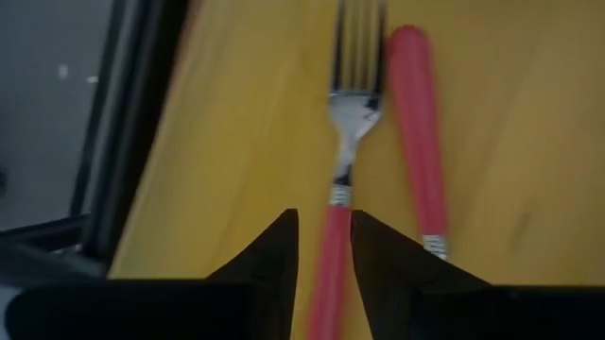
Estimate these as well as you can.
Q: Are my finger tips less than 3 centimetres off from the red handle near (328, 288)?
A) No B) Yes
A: A) No
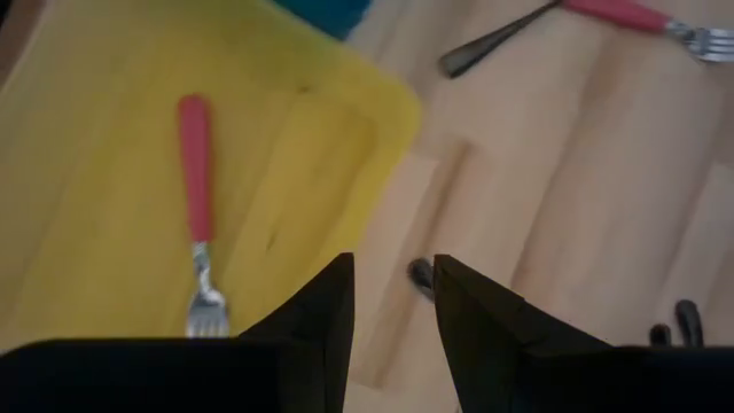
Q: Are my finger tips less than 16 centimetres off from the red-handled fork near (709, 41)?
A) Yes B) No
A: B) No
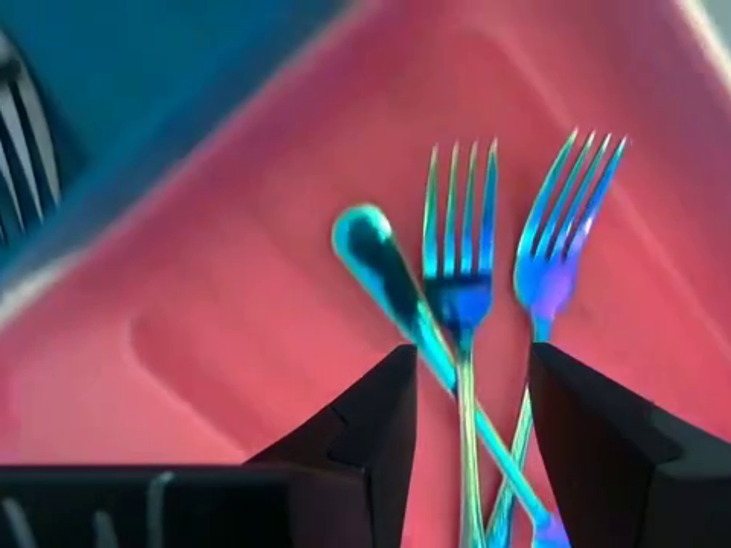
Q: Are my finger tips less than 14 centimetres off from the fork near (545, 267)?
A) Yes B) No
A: A) Yes
